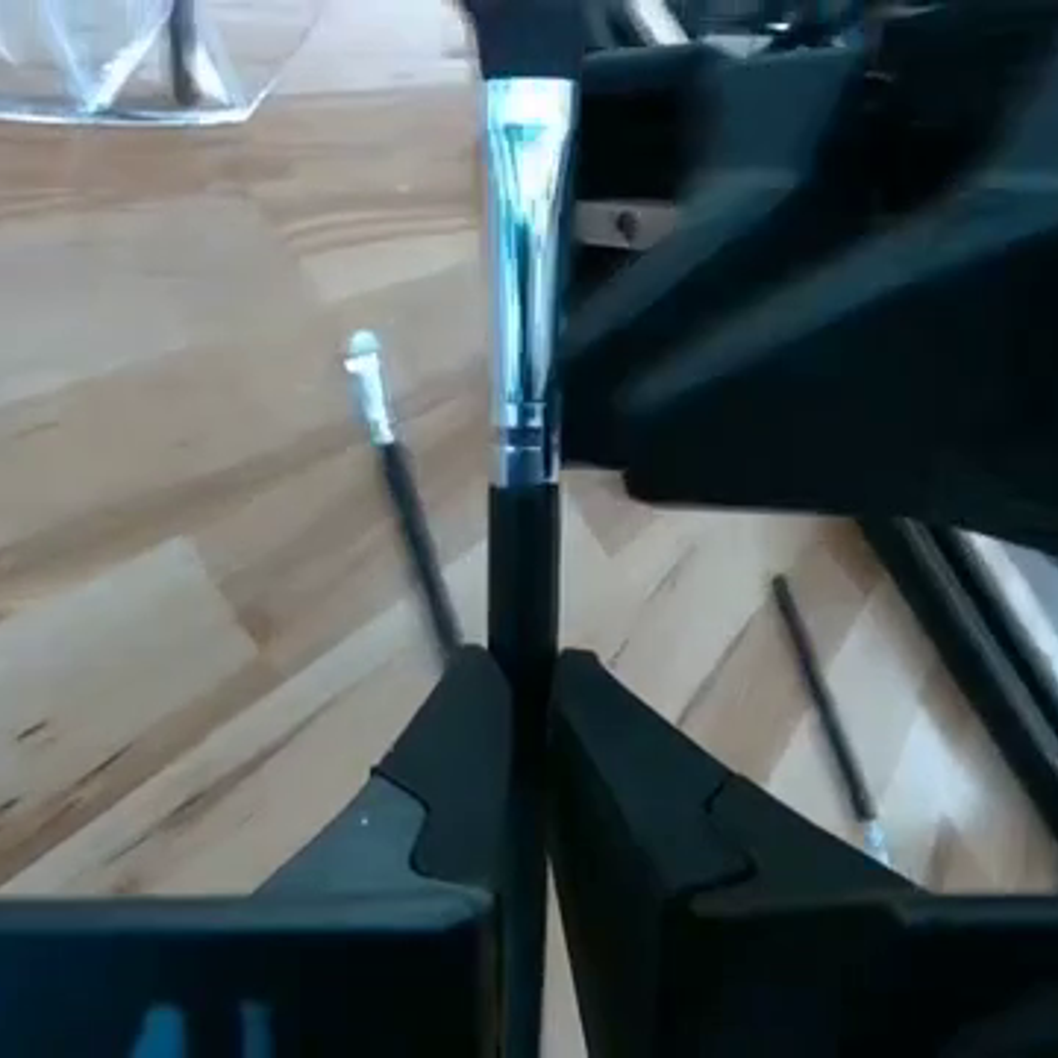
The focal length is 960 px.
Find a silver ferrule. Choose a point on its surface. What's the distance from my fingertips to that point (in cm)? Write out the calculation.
Where the fingertips would meet: at (536, 704), depth: about 11.0 cm
Silver ferrule: at (530, 104), depth: about 9.3 cm
Forward = object depth - fingertip depth = 9.3 - 11.0 = -1.7 cm
Right of the fingertips: about -0.2 cm
Down from the fingertips: about -6.1 cm
Distance = sqrt(forward^2 + right^2 + down^2) = sqrt((-1.7)^2 + (-0.2)^2 + (-6.1)^2) = 6.3 cm
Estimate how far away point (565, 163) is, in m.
0.094
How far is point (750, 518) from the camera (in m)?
0.419
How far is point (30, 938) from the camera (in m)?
0.034
